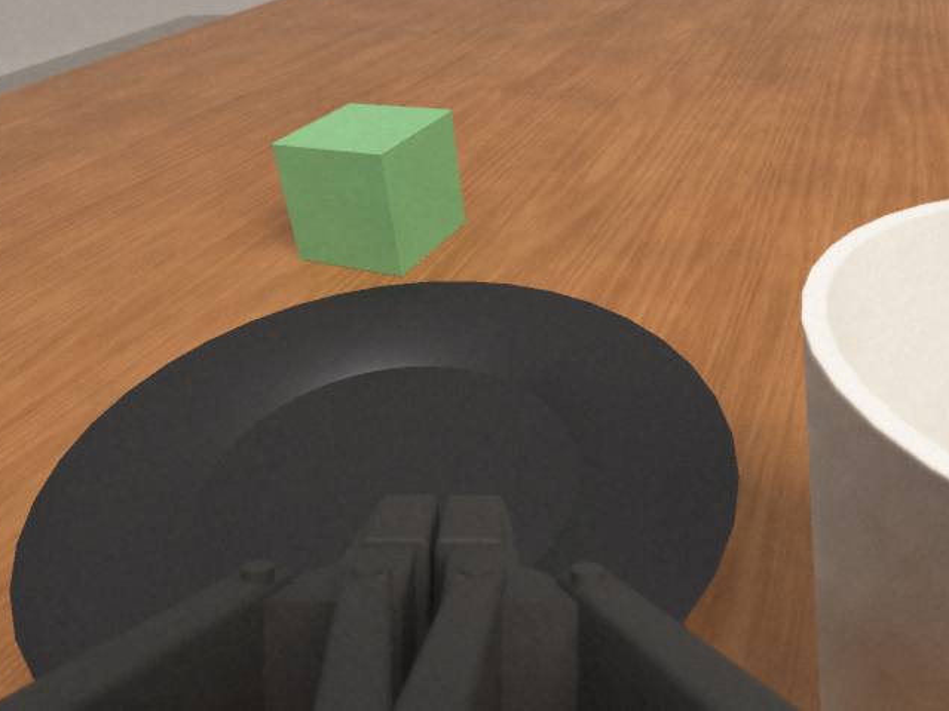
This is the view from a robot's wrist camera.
[request] How much approach distance remains between the fingertips and the block?
[reply] 18.4 cm
[request] From the camera, how far is the plate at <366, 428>?
[reply] 25.5 cm
[request] how far from the surface at <801, 600> are the gripper tips right now
[reply] 9.2 cm
[request] Should the end effector go left or right so it's aligned with the plate?
[reply] left
[request] How far must I translate sideways so my jaws align with the block?
[reply] left: 4.1 cm
[request] Estimate the distance from the fingertips to the surface at <477, 224>.
[reply] 24.9 cm
